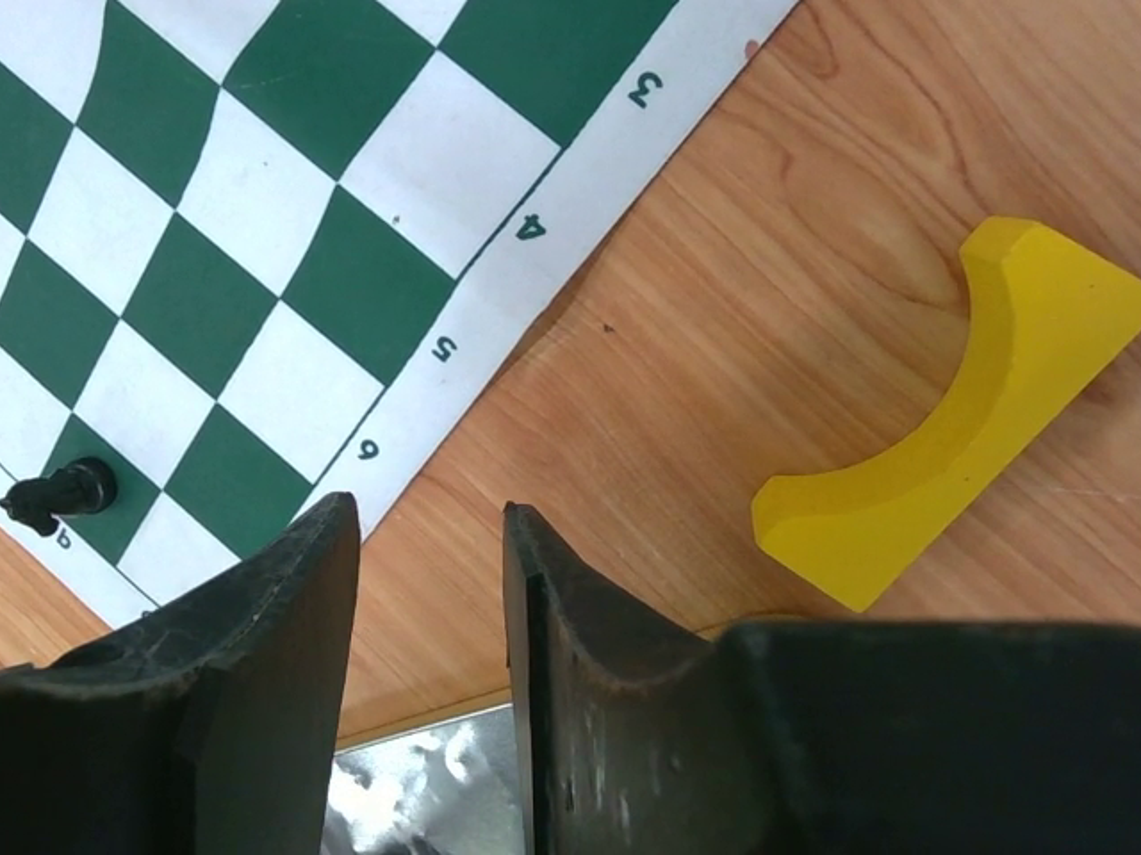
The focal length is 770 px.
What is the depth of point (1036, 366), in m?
0.131
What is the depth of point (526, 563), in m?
0.104
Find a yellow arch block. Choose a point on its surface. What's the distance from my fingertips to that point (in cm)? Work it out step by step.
Where the fingertips would meet: pixel (427, 515), depth ≈ 14.9 cm
Yellow arch block: pixel (956, 419), depth ≈ 14.8 cm
Ahead = object depth - fingertip depth = 14.8 - 14.9 = -0.1 cm
Right of the fingertips ≈ 10.3 cm
Down from the fingertips ≈ -1.9 cm
Total distance = sqrt(ahead^2 + right^2 + down^2) = sqrt((-0.1)^2 + 10.3^2 + (-1.9)^2) = 10.5 cm
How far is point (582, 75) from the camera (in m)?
0.162
